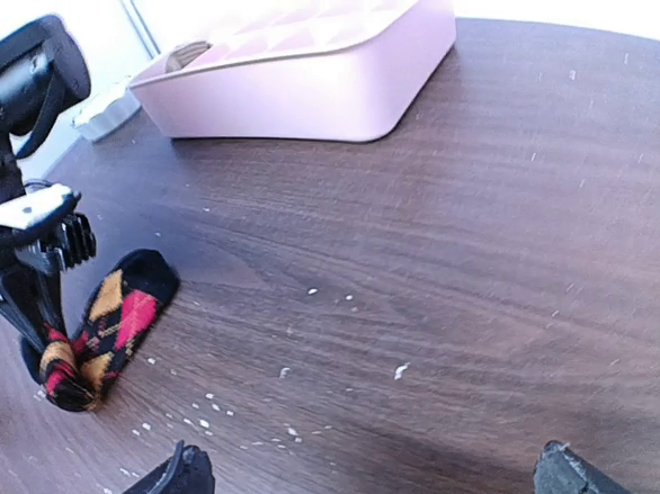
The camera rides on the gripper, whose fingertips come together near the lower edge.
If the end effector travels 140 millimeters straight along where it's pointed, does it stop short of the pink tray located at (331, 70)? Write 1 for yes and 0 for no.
1
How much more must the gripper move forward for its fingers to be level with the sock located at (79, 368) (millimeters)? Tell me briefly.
Close to 90 millimeters.
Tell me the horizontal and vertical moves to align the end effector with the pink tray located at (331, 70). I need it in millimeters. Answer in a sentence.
Shift it 24 millimeters to the left and 113 millimeters up.
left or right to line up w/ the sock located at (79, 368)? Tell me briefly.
Left, as far as I can tell.
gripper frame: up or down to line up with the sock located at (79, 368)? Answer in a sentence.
To aim directly at the sock located at (79, 368), the end effector must shift, in its own frame, down.
